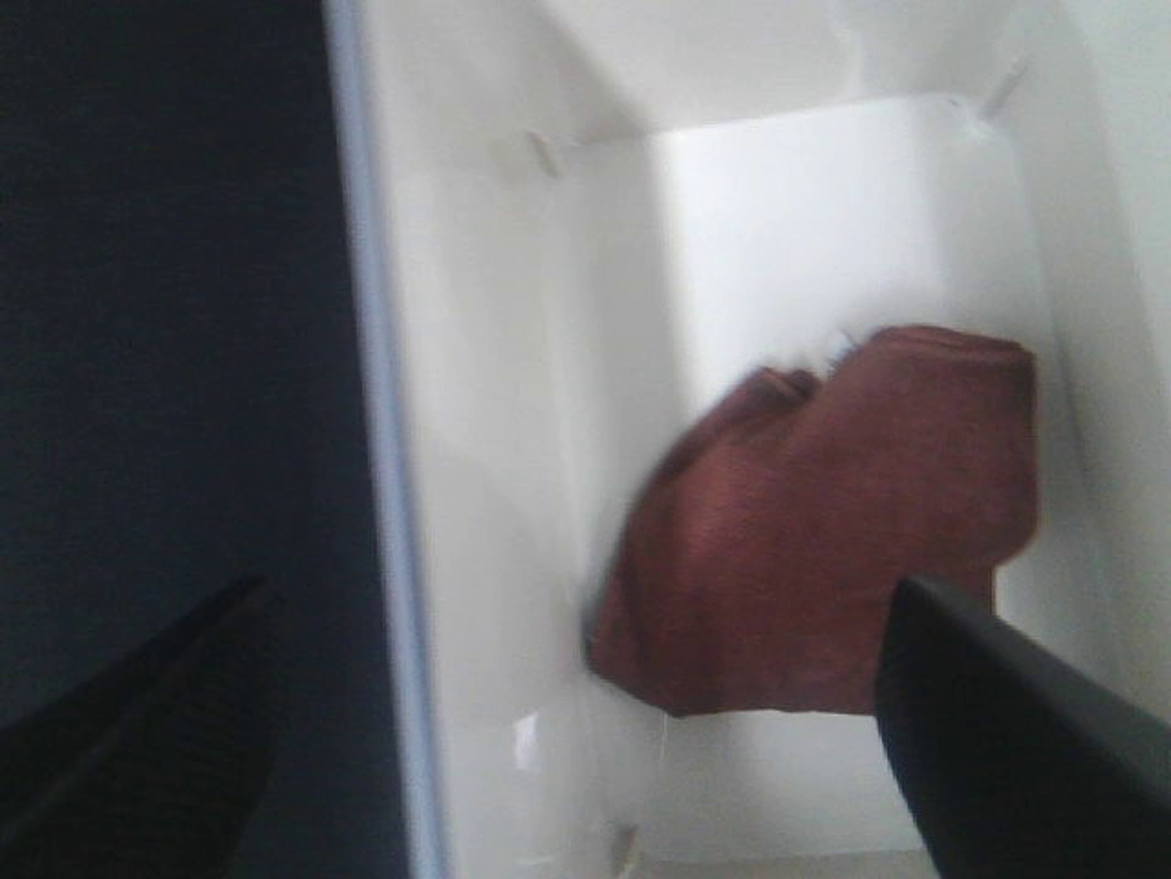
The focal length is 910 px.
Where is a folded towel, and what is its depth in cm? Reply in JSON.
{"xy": [835, 520], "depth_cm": 37.9}
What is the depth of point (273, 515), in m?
0.433
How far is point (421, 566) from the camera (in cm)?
20.0
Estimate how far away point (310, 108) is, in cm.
45.9
